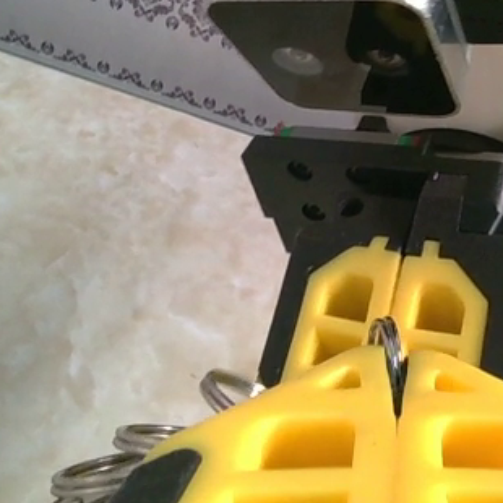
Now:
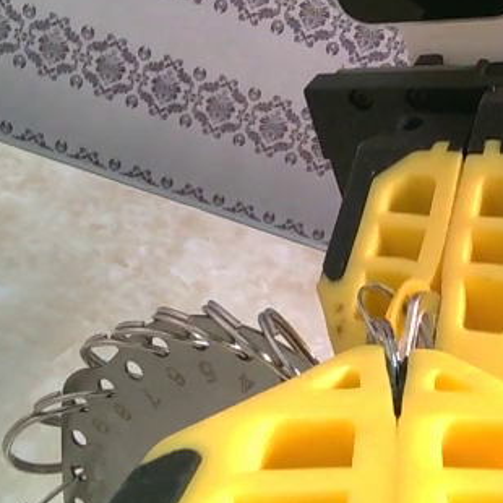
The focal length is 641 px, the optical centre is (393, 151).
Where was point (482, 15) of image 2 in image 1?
moved
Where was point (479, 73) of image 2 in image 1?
moved
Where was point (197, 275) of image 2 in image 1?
[186, 182]
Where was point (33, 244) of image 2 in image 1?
[22, 152]
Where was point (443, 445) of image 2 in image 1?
on the gripper
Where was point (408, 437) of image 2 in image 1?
on the gripper
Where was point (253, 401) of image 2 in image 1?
on the gripper
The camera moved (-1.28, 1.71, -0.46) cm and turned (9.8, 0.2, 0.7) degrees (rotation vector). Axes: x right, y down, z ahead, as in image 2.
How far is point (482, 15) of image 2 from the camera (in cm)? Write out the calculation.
In image 1: it moved, so can't triangulate
Depth by eye ≈ 13.9 cm
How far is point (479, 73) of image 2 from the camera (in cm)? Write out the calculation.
In image 1: it moved, so can't triangulate
Depth by eye ≈ 15.8 cm
